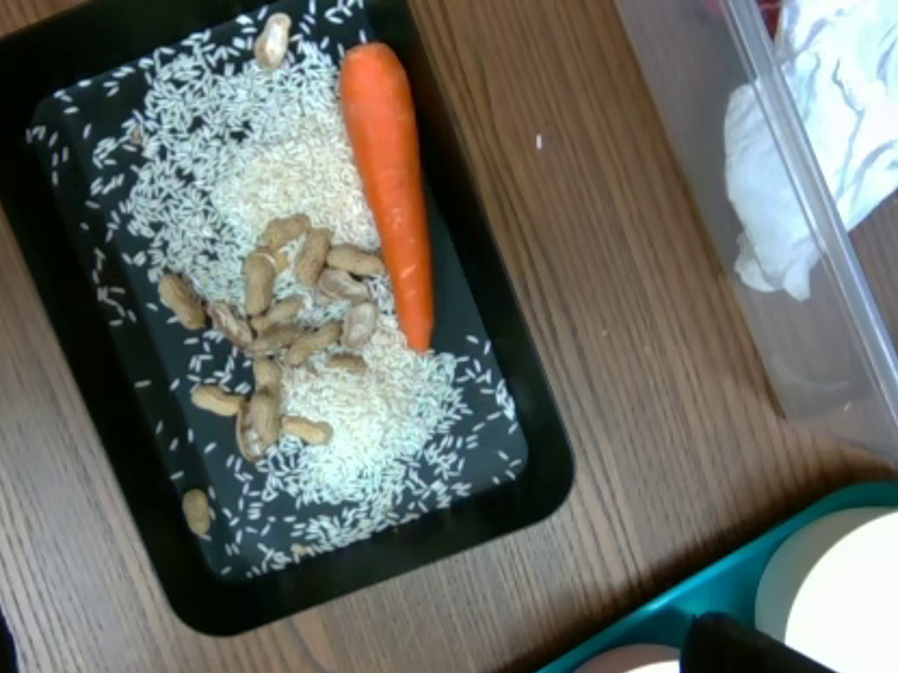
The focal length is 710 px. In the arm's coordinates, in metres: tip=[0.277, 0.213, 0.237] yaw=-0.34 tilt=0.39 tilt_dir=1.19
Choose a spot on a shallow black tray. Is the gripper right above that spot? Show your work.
Shallow black tray: at (98, 35)
Spot straight below the gripper: (336, 429)
Gap right in the image ≈ -0.106 m
Gap up in the image ≈ 0.174 m
Image right, in the arm's axes = (cos(yaw), sin(yaw)) = (cos(-0.34), sin(-0.34)) = (0.943, -0.333)
Image up, in the arm's axes = (-sin(yaw), cos(yaw)) = (0.333, 0.943)
Move = gap right · image right + gap up · image up = -0.106 · (0.943, -0.333) + 0.174 · (0.333, 0.943) = (-0.042, 0.199) m
New position = tip + move = (0.277, 0.213) + (-0.042, 0.199) = (0.235, 0.412) m
Distance to move = √((-0.042)² + 0.199²) = 0.203 m
Lined up (within 0.02 m)? 0.203 ≥ 0.02, so no
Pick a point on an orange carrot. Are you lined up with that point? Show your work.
Orange carrot: at (377, 104)
Spot straight below the gripper: (336, 429)
Gap right in the image ≈ 0.016 m
Gap up in the image ≈ 0.141 m
Image right, in the arm's axes = (cos(yaw), sin(yaw)) = (cos(-0.34), sin(-0.34)) = (0.943, -0.333)
Image up, in the arm's axes = (-sin(yaw), cos(yaw)) = (0.333, 0.943)
Move = gap right · image right + gap up · image up = 0.016 · (0.943, -0.333) + 0.141 · (0.333, 0.943) = (0.062, 0.128) m
New position = tip + move = (0.277, 0.213) + (0.062, 0.128) = (0.339, 0.341) m
Distance to move = √(0.062² + 0.128²) = 0.142 m
Lined up (within 0.02 m)? 0.142 ≥ 0.02, so no
